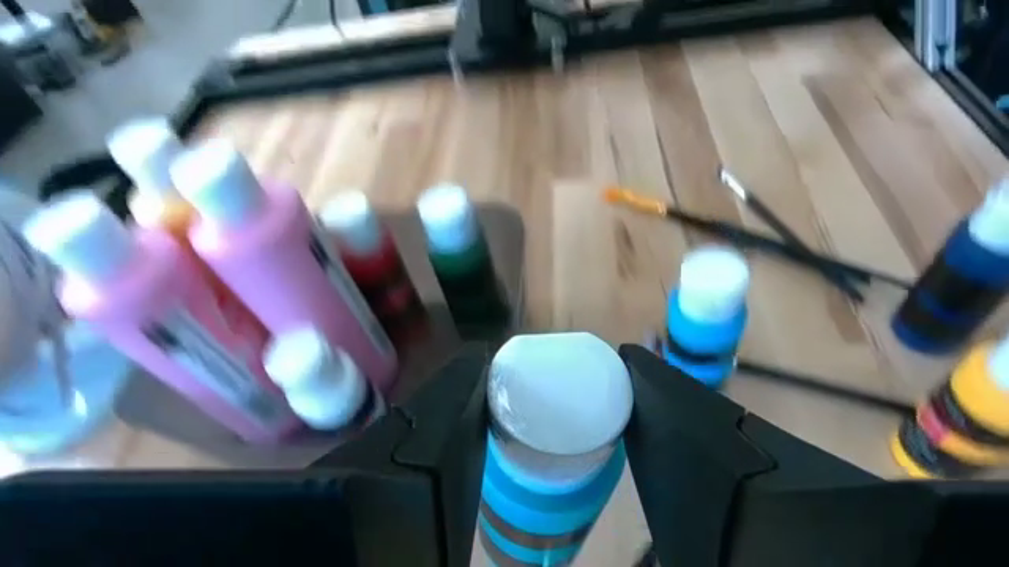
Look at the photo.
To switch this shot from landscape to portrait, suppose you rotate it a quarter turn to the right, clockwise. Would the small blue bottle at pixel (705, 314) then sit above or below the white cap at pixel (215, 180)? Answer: Below.
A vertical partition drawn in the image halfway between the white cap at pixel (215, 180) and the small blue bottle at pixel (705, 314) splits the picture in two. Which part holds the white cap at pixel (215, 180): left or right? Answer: Left.
